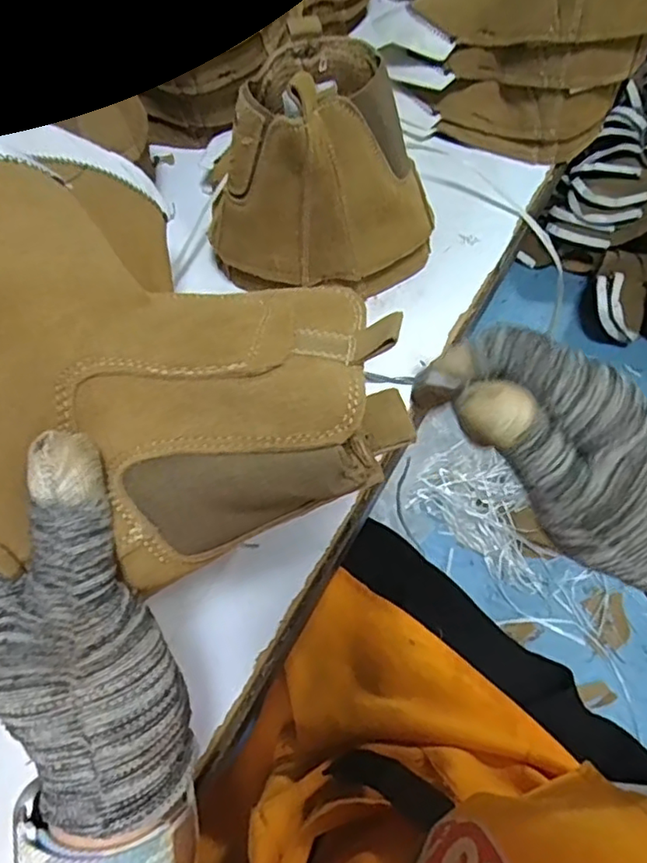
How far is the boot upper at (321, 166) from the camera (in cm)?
42.9
